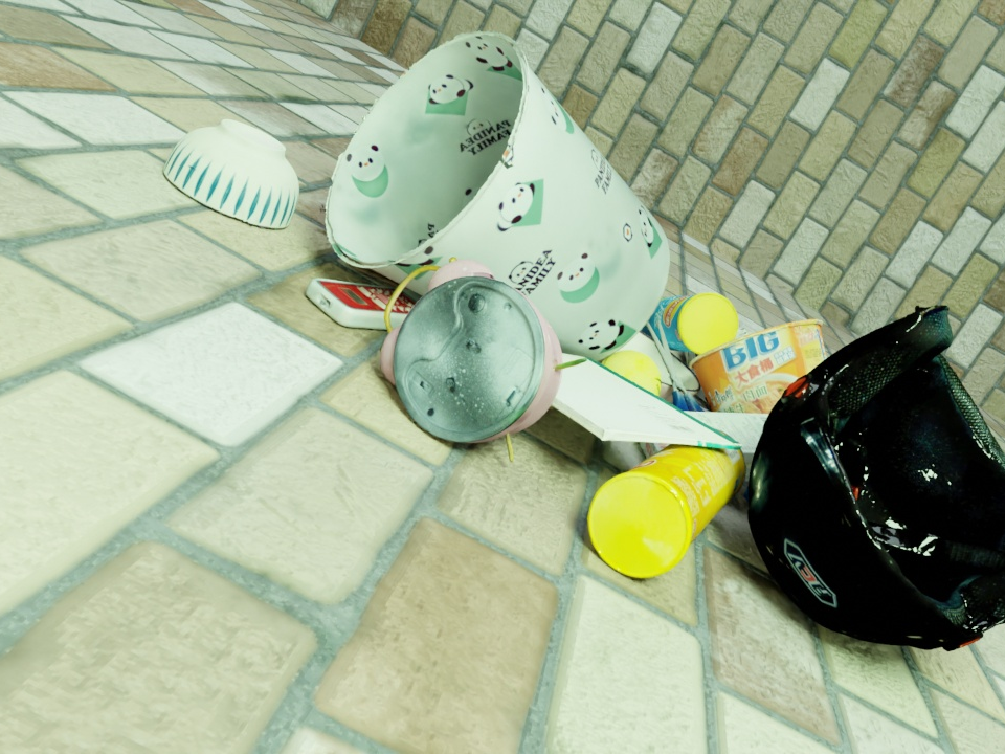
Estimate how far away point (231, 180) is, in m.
0.85
